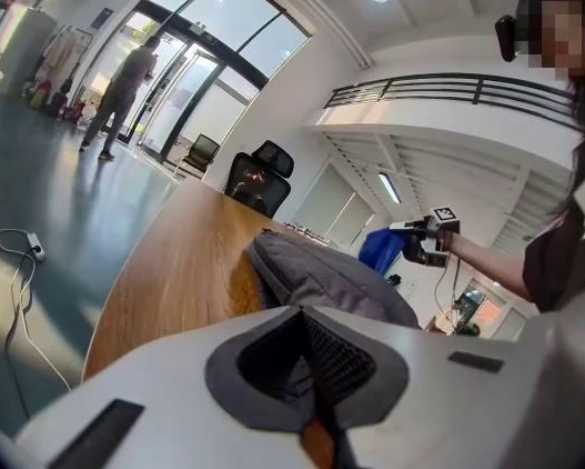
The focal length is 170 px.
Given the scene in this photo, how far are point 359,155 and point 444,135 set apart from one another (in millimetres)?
2512

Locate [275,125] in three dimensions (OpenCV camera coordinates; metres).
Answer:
(-0.378, -2.363, 3.199)

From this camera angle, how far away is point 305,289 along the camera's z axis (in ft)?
0.836

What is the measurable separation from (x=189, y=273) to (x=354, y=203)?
5492mm

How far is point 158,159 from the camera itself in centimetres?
278.6

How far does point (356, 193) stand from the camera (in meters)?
5.050

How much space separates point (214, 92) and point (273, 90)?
1.248m

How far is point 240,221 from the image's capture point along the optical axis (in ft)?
2.020

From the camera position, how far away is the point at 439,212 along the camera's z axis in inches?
14.55

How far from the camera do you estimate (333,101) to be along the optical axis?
10.245 feet

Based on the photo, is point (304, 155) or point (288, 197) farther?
point (288, 197)

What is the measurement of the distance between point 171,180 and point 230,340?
3.562m

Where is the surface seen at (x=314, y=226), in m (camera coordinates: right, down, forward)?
(0.667, -0.247, 4.993)

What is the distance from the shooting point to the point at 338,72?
2.982 metres

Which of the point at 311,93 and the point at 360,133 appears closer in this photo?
the point at 360,133

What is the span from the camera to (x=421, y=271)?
417.3 centimetres

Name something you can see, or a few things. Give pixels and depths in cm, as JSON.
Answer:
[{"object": "grey mound", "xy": [319, 275], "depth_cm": 26.4}]

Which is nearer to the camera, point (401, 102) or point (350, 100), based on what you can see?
point (401, 102)
